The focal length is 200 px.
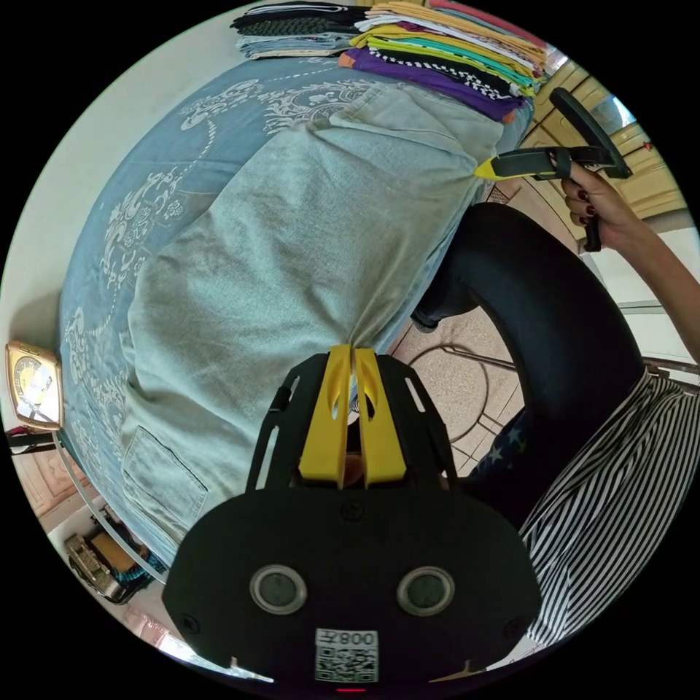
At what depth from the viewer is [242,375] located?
1.028 ft

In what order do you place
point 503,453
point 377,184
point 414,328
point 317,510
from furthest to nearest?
1. point 414,328
2. point 503,453
3. point 377,184
4. point 317,510

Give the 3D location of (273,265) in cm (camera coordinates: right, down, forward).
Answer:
(-13.1, -15.0, 30.0)

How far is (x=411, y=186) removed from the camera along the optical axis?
294 millimetres

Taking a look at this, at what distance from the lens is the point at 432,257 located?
0.315 m

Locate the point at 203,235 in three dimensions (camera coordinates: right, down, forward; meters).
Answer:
(-0.290, -0.235, 0.287)

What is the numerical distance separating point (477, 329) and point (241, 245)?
4.253 feet

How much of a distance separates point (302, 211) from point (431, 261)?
0.239m

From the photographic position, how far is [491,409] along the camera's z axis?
1203mm

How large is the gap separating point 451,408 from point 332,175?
51.19 inches

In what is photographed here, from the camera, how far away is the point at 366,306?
1.006ft

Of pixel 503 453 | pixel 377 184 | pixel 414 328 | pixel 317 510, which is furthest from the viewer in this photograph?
pixel 414 328

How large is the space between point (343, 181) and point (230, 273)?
0.857ft

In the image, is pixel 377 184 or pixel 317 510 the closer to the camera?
pixel 317 510

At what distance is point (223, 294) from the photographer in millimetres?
301

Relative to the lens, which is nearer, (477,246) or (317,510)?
(317,510)

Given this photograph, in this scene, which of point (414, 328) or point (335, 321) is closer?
point (335, 321)

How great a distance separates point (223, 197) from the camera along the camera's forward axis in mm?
279

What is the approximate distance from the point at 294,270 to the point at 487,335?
50.68 inches

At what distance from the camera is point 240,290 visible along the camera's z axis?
30.2 centimetres

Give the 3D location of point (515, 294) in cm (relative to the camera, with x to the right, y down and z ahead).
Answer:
(28.8, -11.2, 28.6)

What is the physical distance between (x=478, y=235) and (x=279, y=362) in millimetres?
448

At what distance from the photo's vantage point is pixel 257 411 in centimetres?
32.4
